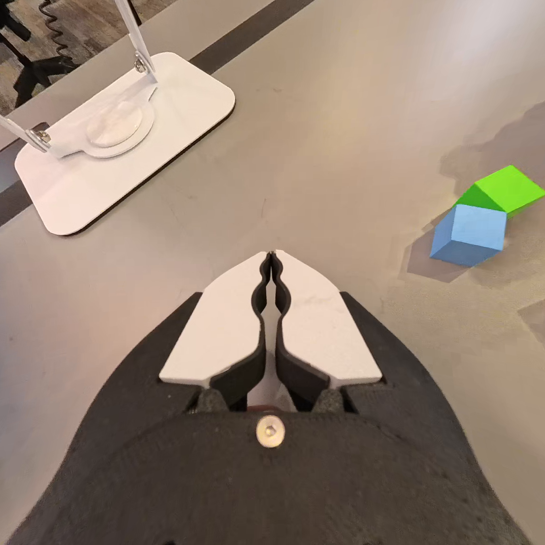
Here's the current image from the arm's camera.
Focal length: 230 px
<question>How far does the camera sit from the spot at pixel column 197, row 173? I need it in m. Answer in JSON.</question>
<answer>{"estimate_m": 0.213}</answer>
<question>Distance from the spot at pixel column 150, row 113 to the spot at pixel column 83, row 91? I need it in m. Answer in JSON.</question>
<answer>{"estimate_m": 0.139}</answer>
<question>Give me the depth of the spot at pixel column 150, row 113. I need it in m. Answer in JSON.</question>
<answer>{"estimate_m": 0.241}</answer>
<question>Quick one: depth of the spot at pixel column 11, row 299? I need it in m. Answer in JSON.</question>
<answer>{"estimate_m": 0.198}</answer>
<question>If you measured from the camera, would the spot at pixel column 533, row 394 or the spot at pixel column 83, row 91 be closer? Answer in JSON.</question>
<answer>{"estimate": "spot at pixel column 533, row 394"}</answer>
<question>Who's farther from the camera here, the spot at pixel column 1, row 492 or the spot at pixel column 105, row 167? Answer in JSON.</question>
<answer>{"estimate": "spot at pixel column 105, row 167"}</answer>
